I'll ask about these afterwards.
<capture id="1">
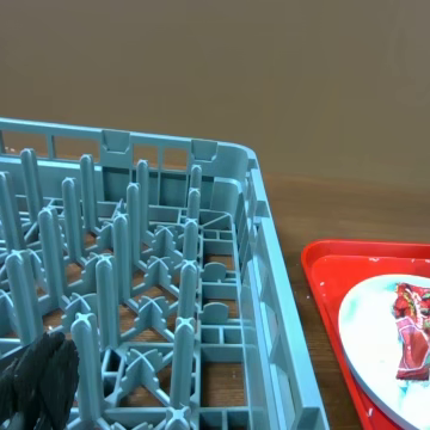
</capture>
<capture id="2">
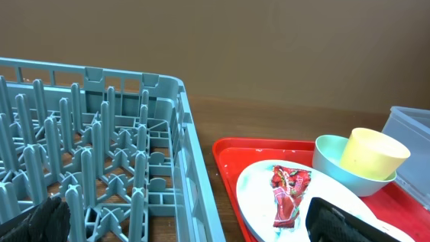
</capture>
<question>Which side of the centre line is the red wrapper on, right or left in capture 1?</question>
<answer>right</answer>
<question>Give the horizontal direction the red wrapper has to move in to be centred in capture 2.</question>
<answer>left</answer>
